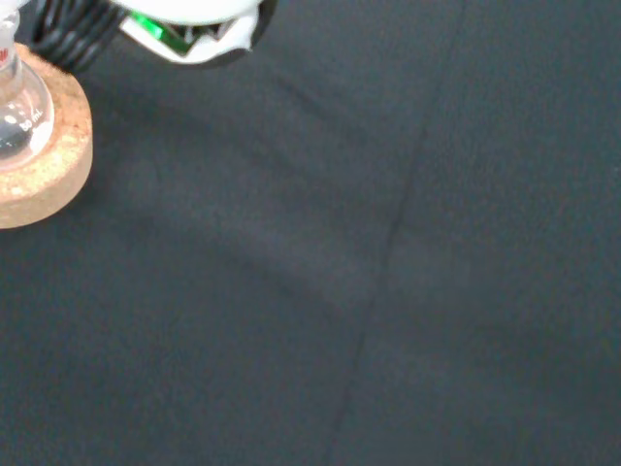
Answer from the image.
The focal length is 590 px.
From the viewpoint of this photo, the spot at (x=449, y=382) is 305 millimetres away.
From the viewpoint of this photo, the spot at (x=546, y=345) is 335 millimetres away.
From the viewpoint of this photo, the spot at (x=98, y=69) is 304 millimetres away.
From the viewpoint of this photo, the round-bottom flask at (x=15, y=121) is 234 millimetres away.
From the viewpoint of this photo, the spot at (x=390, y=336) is 304 millimetres away.
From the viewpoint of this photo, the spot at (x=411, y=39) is 391 millimetres away.
